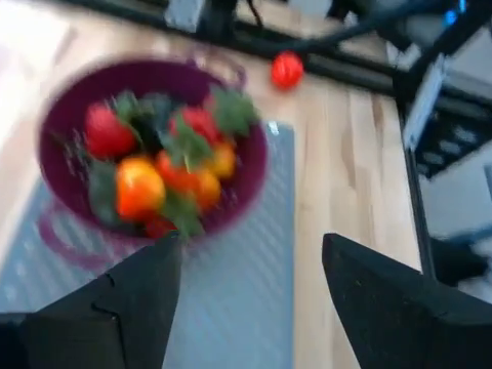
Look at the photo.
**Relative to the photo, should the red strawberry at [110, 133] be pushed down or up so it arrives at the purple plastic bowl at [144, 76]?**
up

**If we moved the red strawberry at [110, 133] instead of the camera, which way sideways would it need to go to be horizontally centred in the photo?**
right

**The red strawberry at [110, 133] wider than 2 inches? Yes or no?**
no

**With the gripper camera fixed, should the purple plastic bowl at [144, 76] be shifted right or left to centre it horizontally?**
right

